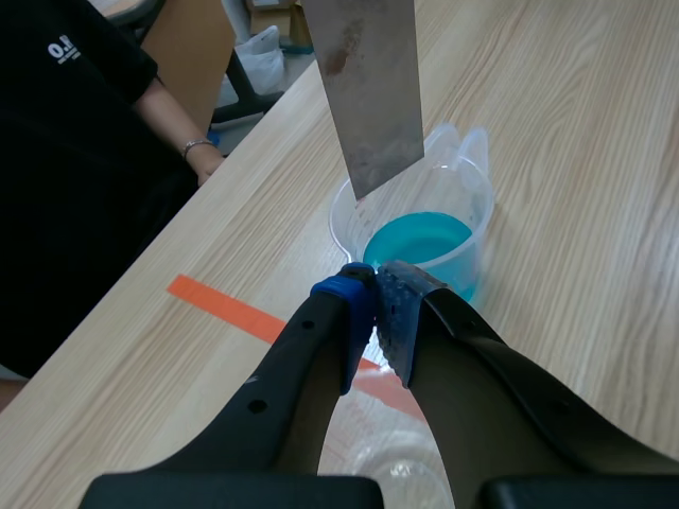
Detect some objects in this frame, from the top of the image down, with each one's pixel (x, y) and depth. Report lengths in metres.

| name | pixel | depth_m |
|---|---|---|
| cardboard box | [291, 22] | 2.322 |
| metal blade | [365, 50] | 0.154 |
| white plastic bag | [261, 57] | 2.163 |
| clear plastic measuring cup | [451, 183] | 0.268 |
| blue liquid | [421, 237] | 0.300 |
| orange tape strip | [250, 319] | 0.331 |

